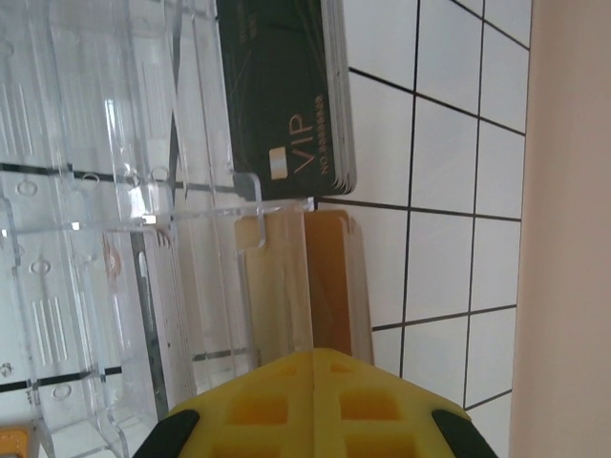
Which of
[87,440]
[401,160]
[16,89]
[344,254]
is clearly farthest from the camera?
[401,160]

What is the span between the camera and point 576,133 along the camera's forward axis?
1.372 feet

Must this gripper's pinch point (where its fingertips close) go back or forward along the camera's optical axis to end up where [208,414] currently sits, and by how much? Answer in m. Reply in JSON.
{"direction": "back", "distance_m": 0.030}

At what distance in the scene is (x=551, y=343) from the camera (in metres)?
0.427

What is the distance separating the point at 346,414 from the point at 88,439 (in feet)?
0.587

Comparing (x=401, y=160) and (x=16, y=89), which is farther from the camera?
(x=401, y=160)

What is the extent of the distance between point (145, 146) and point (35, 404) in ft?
0.442

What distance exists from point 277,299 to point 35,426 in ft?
0.449

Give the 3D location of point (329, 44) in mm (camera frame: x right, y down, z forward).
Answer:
(8, -59, 117)

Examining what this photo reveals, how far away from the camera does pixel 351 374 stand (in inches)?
3.02

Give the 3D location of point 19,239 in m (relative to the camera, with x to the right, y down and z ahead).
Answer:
(-0.129, 0.003, 0.169)

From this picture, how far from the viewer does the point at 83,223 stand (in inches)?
7.20

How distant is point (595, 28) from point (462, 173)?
237 mm

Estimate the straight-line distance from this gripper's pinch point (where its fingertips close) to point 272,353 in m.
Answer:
0.058

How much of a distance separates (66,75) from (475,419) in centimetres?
45.5

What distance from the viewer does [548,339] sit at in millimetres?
430

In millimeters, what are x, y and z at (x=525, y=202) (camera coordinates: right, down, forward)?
(258, -35, 438)

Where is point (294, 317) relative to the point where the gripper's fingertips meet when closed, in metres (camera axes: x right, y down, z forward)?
(-0.006, -0.003, 0.046)

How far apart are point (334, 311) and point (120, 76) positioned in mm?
162

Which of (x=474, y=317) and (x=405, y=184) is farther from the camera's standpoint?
(x=474, y=317)

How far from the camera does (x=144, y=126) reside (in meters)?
0.198

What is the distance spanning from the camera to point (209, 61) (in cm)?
21.7

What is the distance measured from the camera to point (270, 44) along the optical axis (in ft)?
0.425

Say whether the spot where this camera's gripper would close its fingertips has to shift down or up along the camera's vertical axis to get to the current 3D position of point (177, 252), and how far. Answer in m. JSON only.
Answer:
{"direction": "up", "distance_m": 0.027}

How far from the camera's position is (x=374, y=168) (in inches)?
11.71

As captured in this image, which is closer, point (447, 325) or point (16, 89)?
point (16, 89)

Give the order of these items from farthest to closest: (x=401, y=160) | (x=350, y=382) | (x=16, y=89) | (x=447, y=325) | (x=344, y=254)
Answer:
(x=447, y=325)
(x=401, y=160)
(x=16, y=89)
(x=344, y=254)
(x=350, y=382)
